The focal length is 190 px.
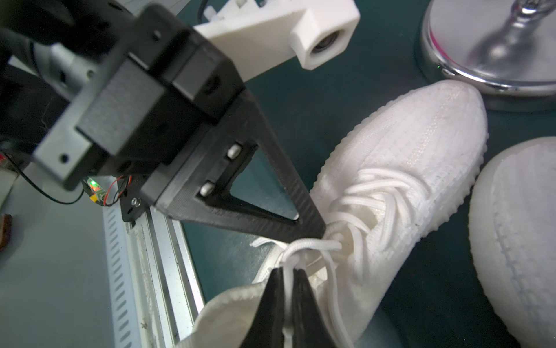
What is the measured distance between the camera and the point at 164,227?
0.847 ft

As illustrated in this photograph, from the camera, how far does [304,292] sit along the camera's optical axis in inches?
3.05

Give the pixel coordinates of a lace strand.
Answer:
(288, 283)

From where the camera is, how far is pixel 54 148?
0.06 m

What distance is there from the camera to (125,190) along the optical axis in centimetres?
30.1

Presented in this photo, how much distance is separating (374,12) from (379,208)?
240 mm

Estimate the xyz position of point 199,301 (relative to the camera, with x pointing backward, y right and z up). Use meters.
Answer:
(-0.205, -0.087, -0.128)

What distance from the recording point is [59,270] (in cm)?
32.0

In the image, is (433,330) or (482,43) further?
(482,43)

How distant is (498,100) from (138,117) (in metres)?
0.24

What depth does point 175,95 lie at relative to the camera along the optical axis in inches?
2.65

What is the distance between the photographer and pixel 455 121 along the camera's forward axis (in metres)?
0.14

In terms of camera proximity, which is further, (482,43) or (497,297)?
(482,43)

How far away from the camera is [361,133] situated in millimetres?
162

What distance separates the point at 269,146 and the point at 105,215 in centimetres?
36.6

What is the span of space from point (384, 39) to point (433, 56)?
0.222ft

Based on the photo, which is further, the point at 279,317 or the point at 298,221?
the point at 298,221

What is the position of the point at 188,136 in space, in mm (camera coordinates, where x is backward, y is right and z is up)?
(-86, -41, 14)
